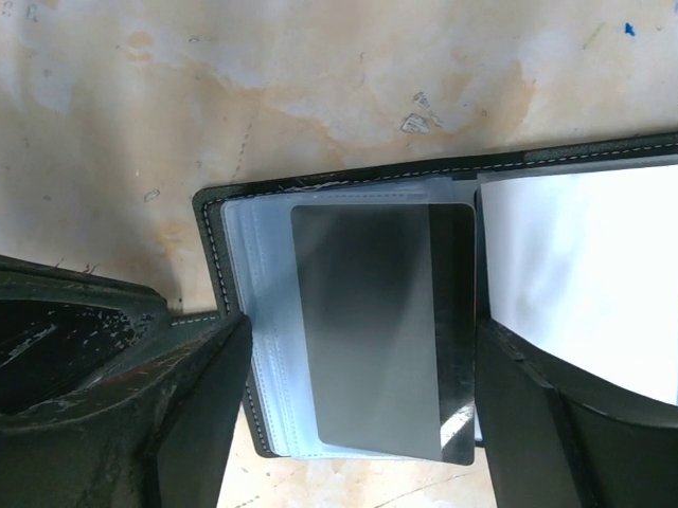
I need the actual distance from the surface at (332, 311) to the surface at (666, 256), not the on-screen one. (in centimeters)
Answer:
10.6 centimetres
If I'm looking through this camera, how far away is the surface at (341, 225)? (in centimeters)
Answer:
13.7 centimetres
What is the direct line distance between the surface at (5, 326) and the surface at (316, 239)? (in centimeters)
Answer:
8.1 centimetres
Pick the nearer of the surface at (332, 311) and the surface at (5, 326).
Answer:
The surface at (5, 326)
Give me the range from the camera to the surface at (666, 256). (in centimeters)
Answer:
13.5 centimetres
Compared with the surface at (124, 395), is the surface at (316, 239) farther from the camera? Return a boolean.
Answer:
True
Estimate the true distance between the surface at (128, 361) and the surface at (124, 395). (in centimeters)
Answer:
7.2 centimetres
